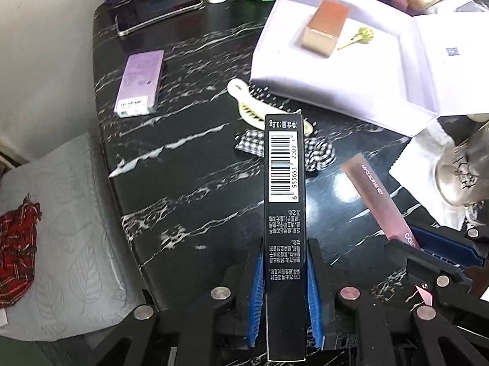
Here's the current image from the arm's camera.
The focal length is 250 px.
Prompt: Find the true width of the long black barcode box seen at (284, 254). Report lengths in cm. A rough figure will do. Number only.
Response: 2

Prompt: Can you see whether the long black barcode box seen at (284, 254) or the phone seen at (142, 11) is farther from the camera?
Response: phone

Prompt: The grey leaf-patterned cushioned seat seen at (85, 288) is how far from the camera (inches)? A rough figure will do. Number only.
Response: 15

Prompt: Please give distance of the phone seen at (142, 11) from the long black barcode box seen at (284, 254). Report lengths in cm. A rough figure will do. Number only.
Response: 43

